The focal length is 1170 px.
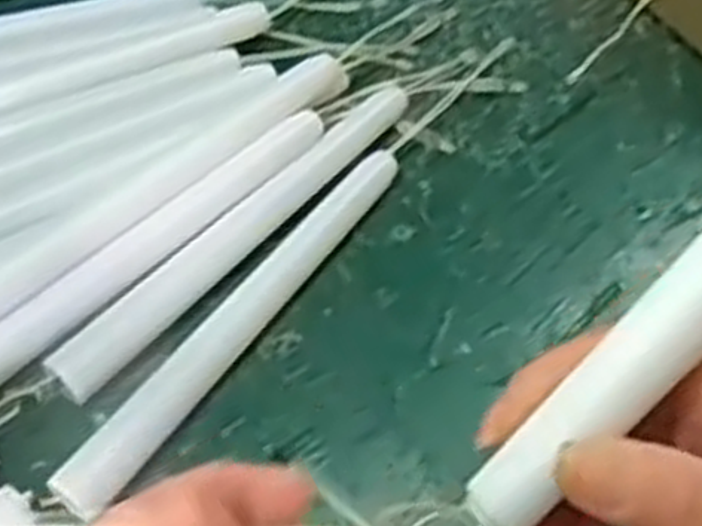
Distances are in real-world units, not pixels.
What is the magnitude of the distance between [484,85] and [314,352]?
119mm

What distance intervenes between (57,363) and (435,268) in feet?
0.401

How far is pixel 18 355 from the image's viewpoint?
344 millimetres

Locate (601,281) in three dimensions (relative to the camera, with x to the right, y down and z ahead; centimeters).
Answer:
(8.1, 0.6, 38.1)

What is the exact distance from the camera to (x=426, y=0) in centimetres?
42.8

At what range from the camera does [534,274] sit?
1.244 feet

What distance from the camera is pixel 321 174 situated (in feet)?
1.251

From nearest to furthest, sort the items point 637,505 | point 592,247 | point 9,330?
point 637,505, point 9,330, point 592,247

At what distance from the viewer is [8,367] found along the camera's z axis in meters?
0.343

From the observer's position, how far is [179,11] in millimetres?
413

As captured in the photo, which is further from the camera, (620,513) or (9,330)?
(9,330)

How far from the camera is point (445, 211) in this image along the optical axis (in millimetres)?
388

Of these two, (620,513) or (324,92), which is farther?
(324,92)

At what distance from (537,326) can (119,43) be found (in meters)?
0.173

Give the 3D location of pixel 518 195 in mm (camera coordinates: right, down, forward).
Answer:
(56, -23, 392)

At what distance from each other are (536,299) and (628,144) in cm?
7.0

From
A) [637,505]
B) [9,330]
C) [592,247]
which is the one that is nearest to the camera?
[637,505]

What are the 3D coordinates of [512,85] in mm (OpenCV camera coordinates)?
(57, -63, 414)

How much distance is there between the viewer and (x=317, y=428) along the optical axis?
1.146ft

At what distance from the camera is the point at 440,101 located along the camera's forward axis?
0.404 meters

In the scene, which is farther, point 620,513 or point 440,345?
point 440,345

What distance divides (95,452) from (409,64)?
176 mm

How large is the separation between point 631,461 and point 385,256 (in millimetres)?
140
